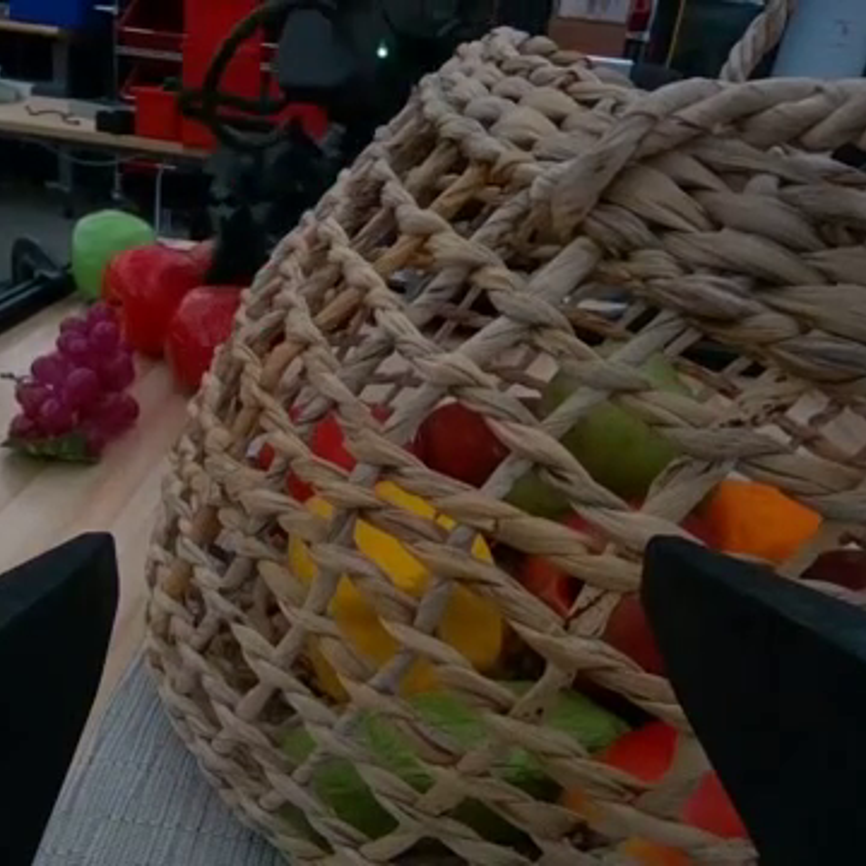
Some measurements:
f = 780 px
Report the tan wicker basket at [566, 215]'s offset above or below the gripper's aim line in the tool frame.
The gripper should go 0.046 metres up.
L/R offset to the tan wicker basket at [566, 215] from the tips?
Roughly 0.034 metres right.
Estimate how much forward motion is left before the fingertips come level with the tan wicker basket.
About 0.051 metres, forward only.
